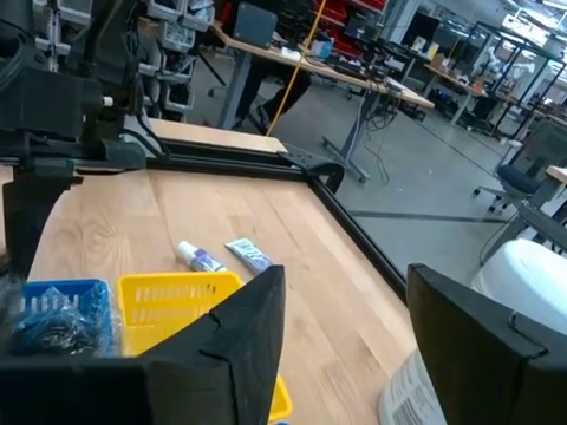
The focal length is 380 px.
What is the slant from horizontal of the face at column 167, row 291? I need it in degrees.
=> 79 degrees
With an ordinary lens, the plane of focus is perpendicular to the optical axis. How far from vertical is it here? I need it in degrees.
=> 30 degrees
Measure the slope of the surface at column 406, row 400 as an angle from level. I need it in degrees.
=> 90 degrees
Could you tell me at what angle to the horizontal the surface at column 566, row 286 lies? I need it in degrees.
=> 0 degrees
